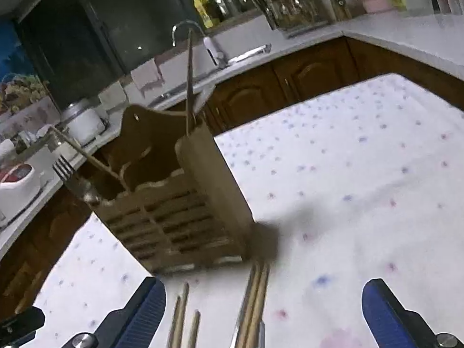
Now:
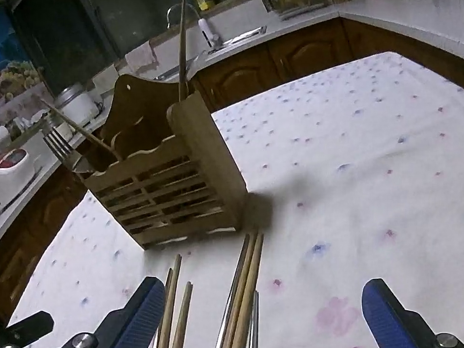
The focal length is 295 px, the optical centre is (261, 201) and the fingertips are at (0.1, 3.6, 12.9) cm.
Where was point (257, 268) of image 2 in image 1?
[264, 299]
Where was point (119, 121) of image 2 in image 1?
[127, 150]
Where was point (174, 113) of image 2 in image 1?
[182, 147]
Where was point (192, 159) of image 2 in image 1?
[200, 193]
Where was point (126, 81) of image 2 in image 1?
[135, 111]
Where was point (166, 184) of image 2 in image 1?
[173, 215]
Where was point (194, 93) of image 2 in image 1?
[201, 125]
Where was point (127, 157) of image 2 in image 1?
[136, 188]
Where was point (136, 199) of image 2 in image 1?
[144, 228]
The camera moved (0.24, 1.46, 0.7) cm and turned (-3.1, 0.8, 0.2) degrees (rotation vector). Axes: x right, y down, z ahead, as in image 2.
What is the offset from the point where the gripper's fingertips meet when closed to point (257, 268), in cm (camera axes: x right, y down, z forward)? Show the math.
In image 1: (264, 299)
Lens distortion: too large to triangulate
Estimated depth ≈ 24.5 cm
Right of the camera = (x − centre x) × depth / focal length = (257 − 261) × 24.5 / 295 = -0.3 cm
Down from the camera = (y − centre y) × depth / focal length = (268 − 201) × 24.5 / 295 = 5.6 cm
Offset = (right, down, depth) − fingertips = (-0.3, 5.6, 24.5) − (0.1, 3.6, 12.9) = (-0.4, 2.0, 11.6) cm
Would closing now pinch that exact spot? no
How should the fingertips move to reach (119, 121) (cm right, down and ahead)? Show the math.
In image 1: (127, 150)
Lens distortion: too large to triangulate
Estimated depth ≈ 29.7 cm
Right of the camera ≈ -16.1 cm
Down from the camera ≈ -9.0 cm
Offset = (right, down, depth) − fingertips = (-16.1, -9.0, 29.7) − (0.1, 3.6, 12.9) = (-16.2, -12.6, 16.8) cm
Would closing now pinch that exact spot? no
